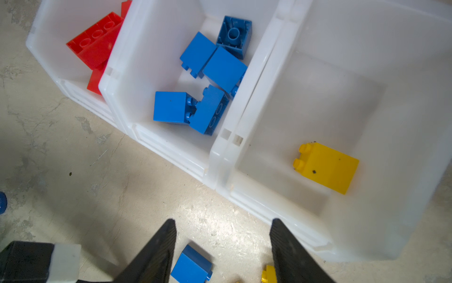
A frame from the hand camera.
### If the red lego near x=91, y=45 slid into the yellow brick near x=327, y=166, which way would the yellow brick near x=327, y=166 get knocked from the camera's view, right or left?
right

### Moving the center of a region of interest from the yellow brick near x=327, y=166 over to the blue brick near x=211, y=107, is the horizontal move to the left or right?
left

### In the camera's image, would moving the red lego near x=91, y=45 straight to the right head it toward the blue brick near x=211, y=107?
yes

